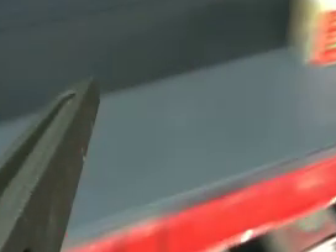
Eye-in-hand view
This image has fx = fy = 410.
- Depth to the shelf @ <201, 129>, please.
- 36 centimeters from the camera.
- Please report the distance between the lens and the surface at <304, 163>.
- That's 32 centimeters.
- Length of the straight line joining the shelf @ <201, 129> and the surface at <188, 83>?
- Around 6 centimeters, point to point.
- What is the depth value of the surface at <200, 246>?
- That's 34 centimeters.
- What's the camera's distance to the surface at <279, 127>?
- Roughly 34 centimeters.
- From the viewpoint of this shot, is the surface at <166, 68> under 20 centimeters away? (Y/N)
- N
